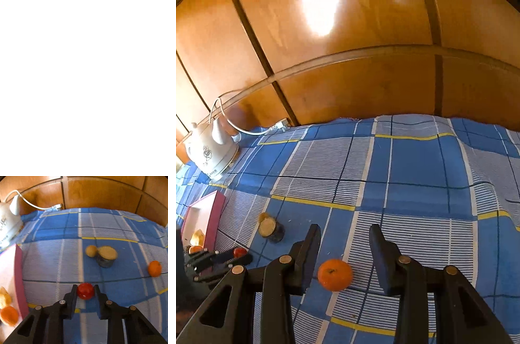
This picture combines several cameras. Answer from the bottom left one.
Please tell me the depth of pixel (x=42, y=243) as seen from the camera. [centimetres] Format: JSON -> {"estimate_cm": 17.5}
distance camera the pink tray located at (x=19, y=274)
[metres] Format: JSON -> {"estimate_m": 0.117}
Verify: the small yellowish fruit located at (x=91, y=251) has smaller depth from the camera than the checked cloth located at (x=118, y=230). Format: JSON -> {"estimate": true}
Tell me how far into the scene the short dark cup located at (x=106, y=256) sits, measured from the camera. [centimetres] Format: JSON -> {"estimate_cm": 12.9}
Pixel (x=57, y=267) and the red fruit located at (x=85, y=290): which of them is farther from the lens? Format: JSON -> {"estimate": "pixel (x=57, y=267)"}
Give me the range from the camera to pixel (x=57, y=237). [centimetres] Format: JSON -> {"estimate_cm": 18.6}
